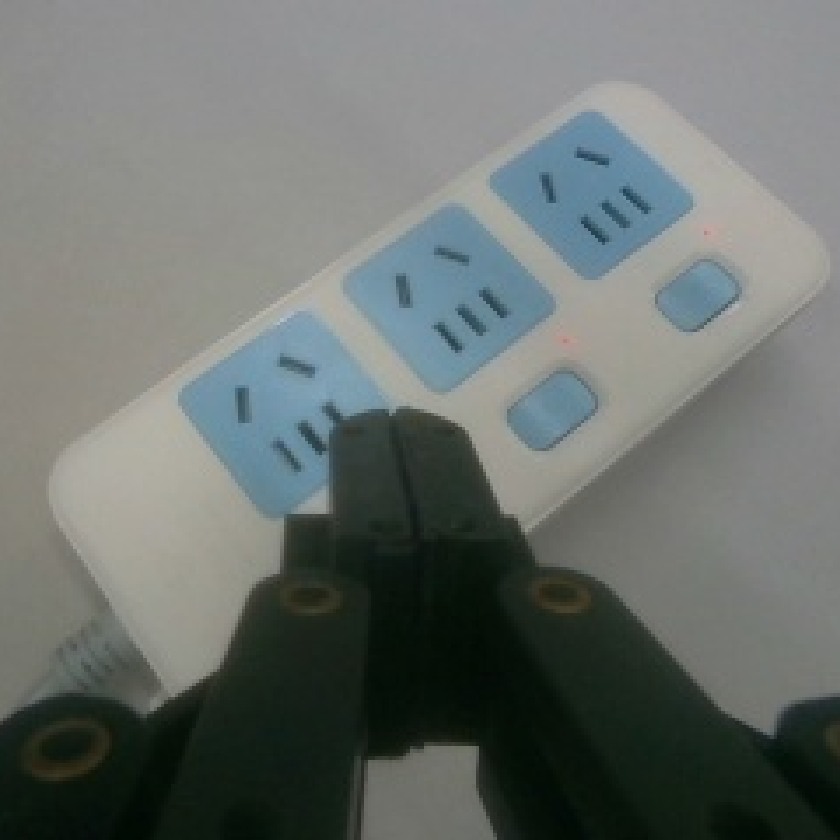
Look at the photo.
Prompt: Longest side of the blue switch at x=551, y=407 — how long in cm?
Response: ~1.8 cm

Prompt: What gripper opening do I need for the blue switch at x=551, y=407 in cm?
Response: ~1.1 cm

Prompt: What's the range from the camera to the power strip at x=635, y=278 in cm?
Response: ~16.2 cm

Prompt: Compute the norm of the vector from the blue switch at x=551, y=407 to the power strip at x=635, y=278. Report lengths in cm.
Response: ~3.6 cm

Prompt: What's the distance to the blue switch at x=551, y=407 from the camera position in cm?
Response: ~15.3 cm

